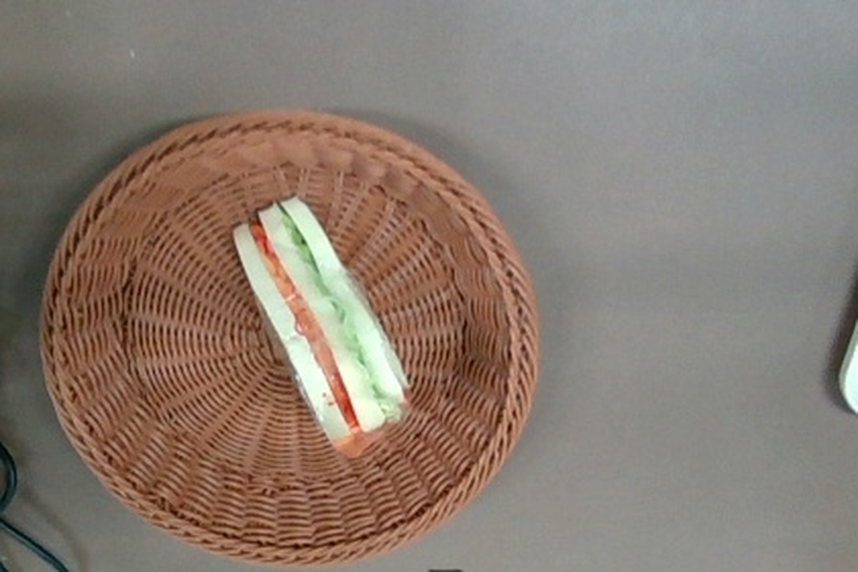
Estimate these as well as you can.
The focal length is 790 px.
[request] The round brown basket at (129,393): how wide (cm)? Round it.
[reply] about 29 cm
[request] Report the depth value at the round brown basket at (129,393). Report lengths in cm. Round it.
[reply] about 52 cm
